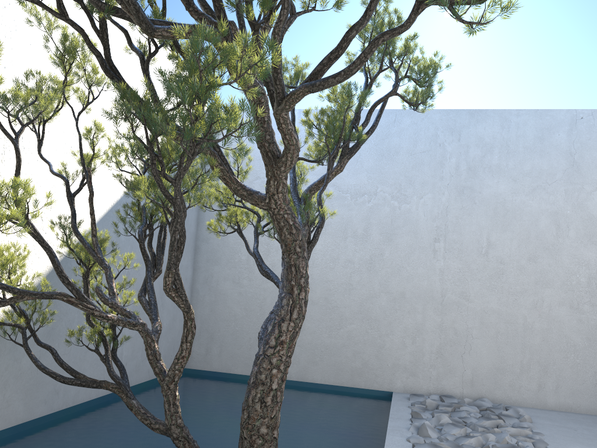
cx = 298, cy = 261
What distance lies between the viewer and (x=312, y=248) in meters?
2.40

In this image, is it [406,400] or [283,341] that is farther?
[406,400]

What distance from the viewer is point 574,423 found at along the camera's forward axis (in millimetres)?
4171

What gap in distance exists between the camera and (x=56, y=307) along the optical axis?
335 centimetres

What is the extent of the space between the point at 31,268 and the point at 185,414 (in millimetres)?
1486

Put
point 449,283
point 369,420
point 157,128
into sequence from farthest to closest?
point 449,283, point 369,420, point 157,128

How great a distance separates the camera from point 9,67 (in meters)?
2.85

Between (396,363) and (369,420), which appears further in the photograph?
(396,363)

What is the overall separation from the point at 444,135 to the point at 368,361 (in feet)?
7.57

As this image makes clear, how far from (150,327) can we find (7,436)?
1.70 meters

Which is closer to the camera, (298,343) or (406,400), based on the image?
(406,400)

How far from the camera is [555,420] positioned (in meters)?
4.23

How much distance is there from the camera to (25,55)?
117 inches

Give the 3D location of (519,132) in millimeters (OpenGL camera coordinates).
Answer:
(2071, 1213, -4840)

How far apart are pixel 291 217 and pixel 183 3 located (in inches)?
37.2

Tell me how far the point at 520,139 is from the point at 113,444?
14.0 feet

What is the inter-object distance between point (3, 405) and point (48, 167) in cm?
143

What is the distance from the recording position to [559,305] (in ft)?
15.3

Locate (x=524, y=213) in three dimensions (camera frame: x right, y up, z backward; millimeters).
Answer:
(2102, 442, -4786)

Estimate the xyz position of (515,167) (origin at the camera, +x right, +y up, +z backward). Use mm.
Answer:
(2028, 883, -4829)

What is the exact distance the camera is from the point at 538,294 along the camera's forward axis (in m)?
4.72

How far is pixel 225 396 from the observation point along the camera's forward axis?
14.6 ft

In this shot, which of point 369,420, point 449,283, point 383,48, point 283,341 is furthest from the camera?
point 449,283
